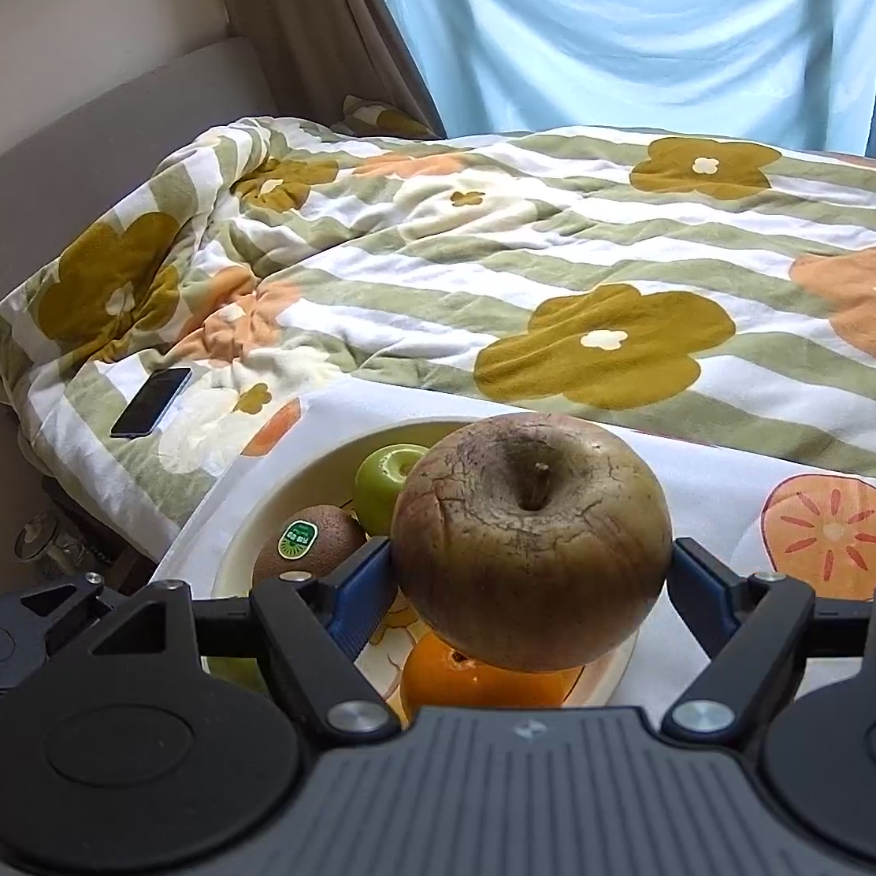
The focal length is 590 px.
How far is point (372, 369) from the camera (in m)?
0.731
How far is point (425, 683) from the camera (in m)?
0.192
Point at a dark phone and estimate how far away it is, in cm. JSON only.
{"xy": [141, 415], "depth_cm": 69.7}
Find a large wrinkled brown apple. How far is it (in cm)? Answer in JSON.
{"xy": [530, 536], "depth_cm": 11.3}
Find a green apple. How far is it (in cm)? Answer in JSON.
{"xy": [382, 475], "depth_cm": 26.5}
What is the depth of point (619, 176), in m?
1.033
